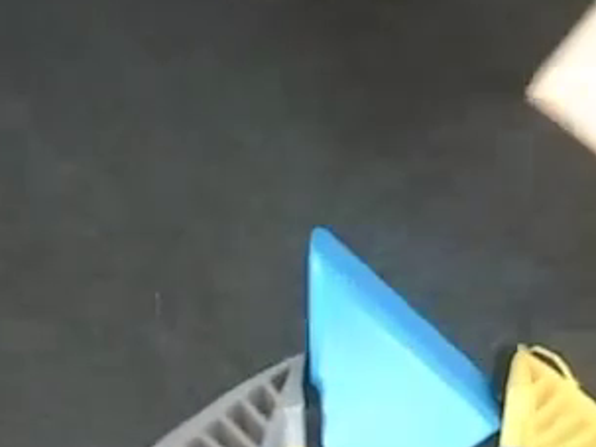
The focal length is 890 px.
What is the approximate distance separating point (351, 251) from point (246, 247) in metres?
0.02

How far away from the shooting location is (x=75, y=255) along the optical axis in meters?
0.18

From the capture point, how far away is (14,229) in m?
0.18

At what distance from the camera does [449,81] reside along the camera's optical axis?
0.508ft

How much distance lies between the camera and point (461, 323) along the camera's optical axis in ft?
0.56

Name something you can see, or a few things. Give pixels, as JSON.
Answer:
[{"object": "small light-blue triangle", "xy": [380, 390]}]

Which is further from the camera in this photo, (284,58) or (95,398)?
(95,398)

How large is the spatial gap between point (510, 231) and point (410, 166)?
0.02 metres

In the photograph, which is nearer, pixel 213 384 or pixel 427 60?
pixel 427 60

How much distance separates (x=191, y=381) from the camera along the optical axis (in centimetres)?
18.6

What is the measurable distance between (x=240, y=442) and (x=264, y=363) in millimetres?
73

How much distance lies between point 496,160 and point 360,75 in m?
0.03

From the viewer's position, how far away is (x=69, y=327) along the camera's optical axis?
0.19 meters

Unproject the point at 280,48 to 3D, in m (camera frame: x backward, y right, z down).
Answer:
(-0.158, -0.003, -0.030)

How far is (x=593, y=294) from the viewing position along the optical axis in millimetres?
165

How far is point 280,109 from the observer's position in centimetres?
16.2

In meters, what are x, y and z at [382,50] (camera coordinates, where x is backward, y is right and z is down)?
(-0.155, 0.015, -0.030)

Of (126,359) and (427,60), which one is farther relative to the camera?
(126,359)
